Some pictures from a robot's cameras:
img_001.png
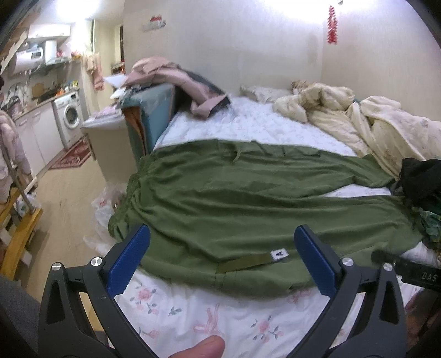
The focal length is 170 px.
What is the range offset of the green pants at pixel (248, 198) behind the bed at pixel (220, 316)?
The green pants at pixel (248, 198) sits 19.0 cm further back.
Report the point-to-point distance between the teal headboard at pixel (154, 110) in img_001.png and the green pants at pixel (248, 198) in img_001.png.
They're about 42.9 cm apart.
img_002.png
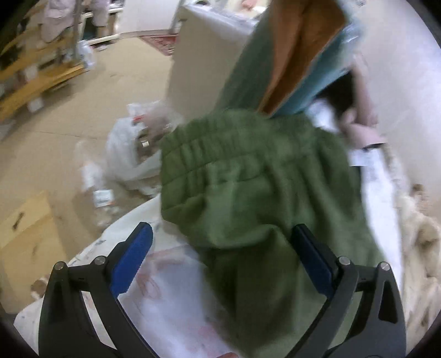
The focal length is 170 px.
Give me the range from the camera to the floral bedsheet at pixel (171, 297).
I'd estimate 9.3 cm.
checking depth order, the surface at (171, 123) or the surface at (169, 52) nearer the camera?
The surface at (171, 123) is nearer.
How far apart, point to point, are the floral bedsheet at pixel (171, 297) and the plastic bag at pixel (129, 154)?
It's about 47.9 cm.
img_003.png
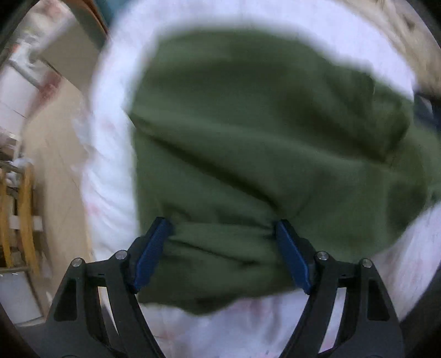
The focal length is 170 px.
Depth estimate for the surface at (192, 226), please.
I'd say 11.1 cm.
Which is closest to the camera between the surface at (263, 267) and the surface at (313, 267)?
The surface at (313, 267), by the look of it.
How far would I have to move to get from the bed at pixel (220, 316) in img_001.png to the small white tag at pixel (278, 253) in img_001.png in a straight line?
Somewhere around 14.6 cm.
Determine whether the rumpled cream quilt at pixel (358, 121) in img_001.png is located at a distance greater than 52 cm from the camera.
Yep
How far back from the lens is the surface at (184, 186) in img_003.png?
Around 11.3 cm.
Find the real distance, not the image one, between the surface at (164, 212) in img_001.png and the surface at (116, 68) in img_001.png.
Approximately 355.8 cm.
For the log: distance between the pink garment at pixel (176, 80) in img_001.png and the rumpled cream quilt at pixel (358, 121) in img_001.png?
Estimated: 104.8 cm.
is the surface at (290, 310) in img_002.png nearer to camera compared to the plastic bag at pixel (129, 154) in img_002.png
Yep
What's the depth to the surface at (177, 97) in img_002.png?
Approximately 46.6 cm.
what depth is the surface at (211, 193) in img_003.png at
I'd estimate 11.2 cm.
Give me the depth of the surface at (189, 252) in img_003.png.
The depth is 10.8 cm.
